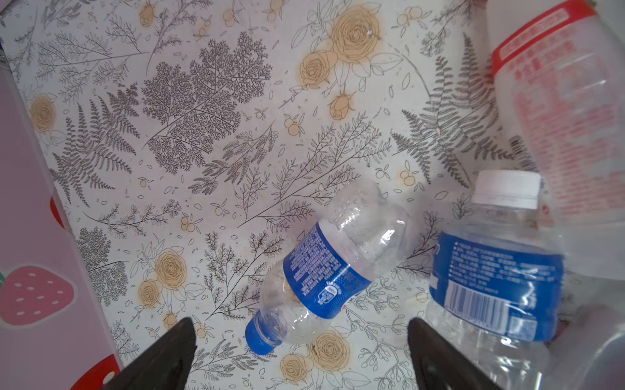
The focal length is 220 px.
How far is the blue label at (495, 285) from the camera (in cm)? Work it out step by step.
True size ≈ 4.4 cm
Edges: (487, 330), (503, 249)
Apparent size = √((503 - 487)² + (330 - 249)²) = 83 px
Distance from the camera = focal length · true size / apparent size = 220 · 4.4 / 83 = 11.7 cm
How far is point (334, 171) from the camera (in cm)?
19.5
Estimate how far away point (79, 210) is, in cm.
25.9
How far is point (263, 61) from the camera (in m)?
0.20
